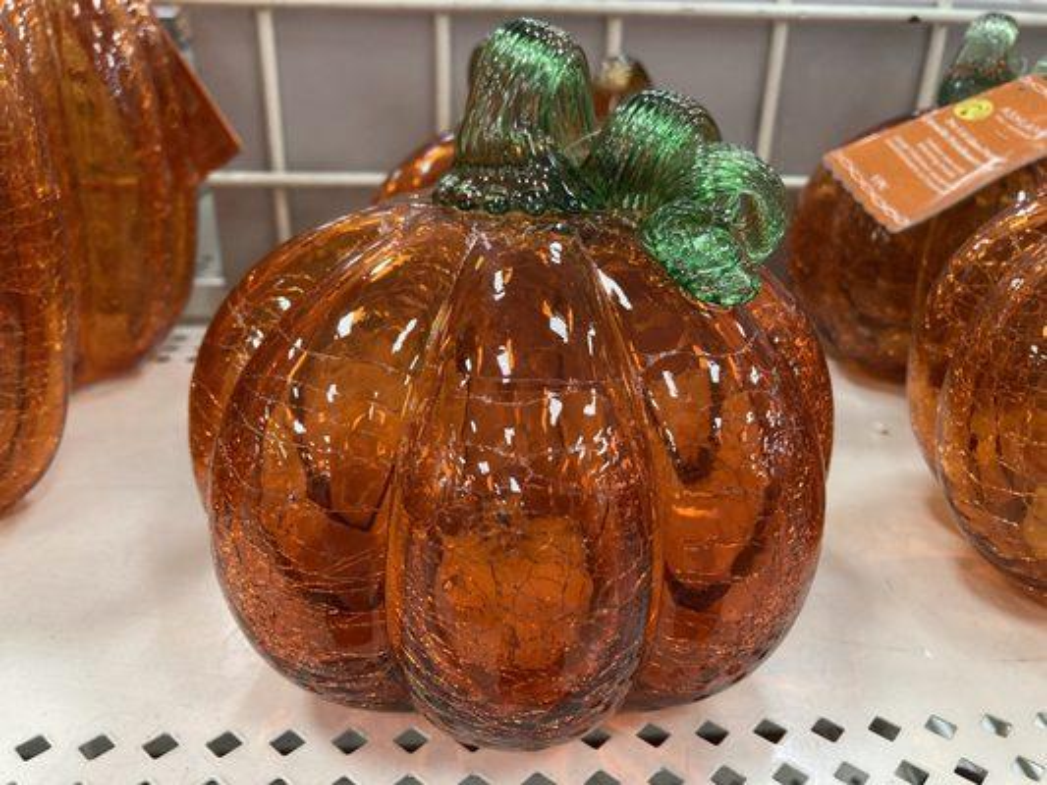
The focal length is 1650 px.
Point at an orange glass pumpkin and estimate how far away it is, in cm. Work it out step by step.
Pixel: (521, 420)
Edges: (350, 703), (710, 120)
Apparent size = sqrt((710 - 350)^2 + (703 - 120)^2) = 685 px
True size ≈ 18.5 cm
Distance = focal length * true size / apparent size = 1650 * 18.5 / 685 = 44.6 cm
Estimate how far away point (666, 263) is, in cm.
44.1
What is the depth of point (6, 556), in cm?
55.8
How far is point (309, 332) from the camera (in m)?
0.45
